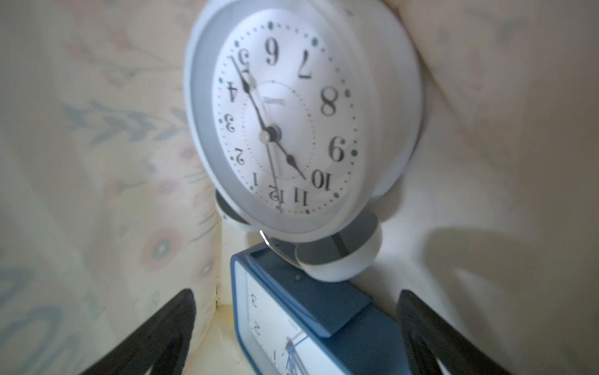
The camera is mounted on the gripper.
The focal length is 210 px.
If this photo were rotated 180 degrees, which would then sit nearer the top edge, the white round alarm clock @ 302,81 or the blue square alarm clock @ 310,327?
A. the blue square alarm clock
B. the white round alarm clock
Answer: A. the blue square alarm clock
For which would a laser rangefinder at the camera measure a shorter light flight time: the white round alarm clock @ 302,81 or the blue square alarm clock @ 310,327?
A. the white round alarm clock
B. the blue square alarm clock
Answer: A. the white round alarm clock
